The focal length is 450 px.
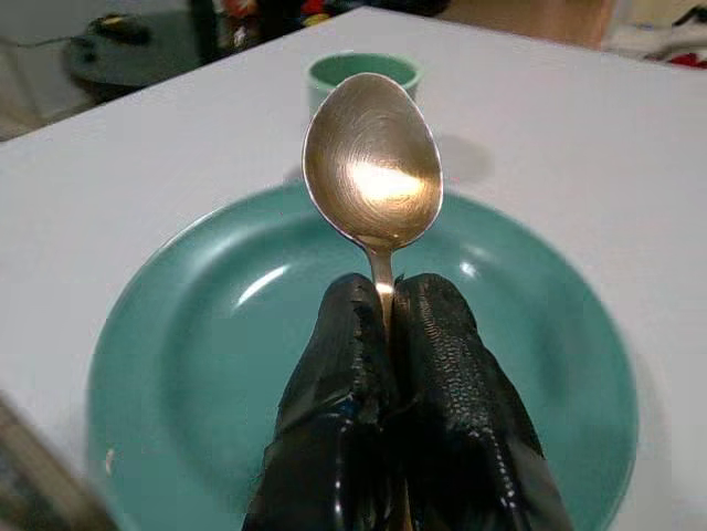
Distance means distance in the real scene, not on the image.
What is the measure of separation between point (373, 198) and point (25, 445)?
18.5 cm

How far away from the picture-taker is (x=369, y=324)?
7.6 cm

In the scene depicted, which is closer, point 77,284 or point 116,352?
point 116,352

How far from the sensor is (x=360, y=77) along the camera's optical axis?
5.18 inches

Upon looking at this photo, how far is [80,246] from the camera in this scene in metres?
0.29

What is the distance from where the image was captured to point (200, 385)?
0.19 metres

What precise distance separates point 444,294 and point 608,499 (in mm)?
119

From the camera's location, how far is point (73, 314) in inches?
9.65

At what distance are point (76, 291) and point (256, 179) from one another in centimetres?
14.5

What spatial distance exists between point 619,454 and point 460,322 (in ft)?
0.43

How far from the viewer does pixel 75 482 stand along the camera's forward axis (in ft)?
0.59

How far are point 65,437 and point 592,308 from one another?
24.6cm

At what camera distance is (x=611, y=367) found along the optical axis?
19.3 cm

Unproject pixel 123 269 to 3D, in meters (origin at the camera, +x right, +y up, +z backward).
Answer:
(-0.137, -0.004, -0.269)

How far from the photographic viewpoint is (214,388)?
0.19 meters

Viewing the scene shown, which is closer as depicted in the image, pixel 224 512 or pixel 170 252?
pixel 224 512

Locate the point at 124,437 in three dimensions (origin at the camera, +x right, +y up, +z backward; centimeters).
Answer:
(-8.2, -6.3, -16.3)

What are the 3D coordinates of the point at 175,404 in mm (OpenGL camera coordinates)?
(-71, -57, -180)

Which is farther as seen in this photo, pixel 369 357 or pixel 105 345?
pixel 105 345

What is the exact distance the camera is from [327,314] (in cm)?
8.3

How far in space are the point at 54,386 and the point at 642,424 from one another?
0.27 meters

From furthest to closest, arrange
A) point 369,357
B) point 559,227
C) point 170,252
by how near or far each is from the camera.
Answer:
1. point 559,227
2. point 170,252
3. point 369,357

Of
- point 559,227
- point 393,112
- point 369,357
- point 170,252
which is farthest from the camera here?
point 559,227
